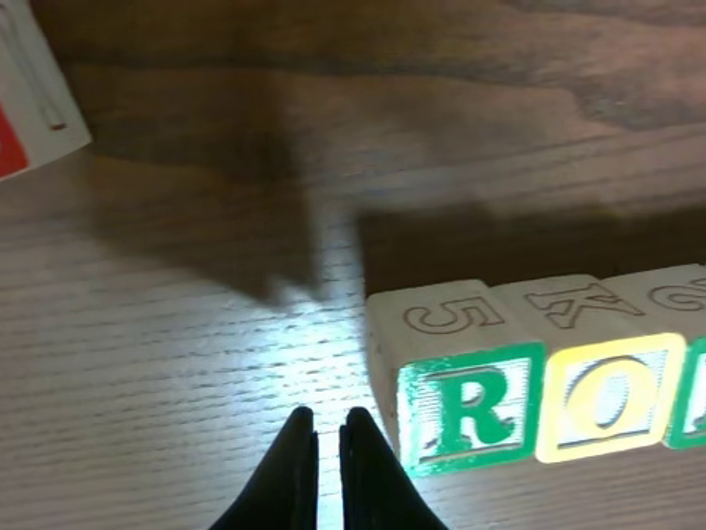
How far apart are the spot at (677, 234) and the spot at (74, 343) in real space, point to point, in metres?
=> 0.155 metres or so.
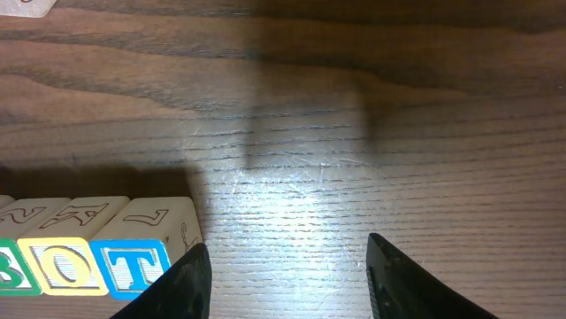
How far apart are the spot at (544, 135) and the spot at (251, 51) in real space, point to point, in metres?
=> 0.113 metres or so.
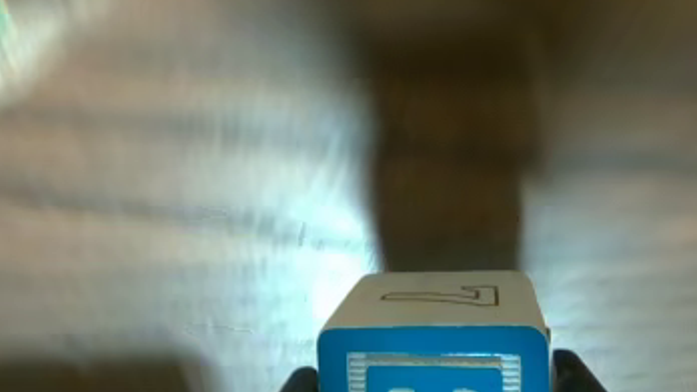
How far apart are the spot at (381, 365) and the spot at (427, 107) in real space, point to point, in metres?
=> 0.045 metres or so.
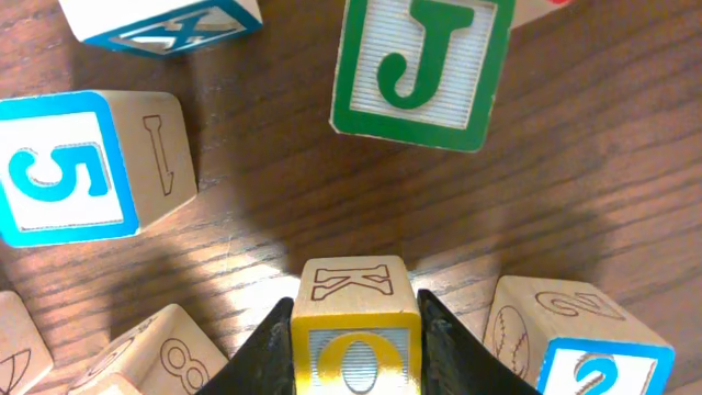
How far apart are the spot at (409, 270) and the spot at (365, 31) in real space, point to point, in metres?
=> 0.071 metres or so.
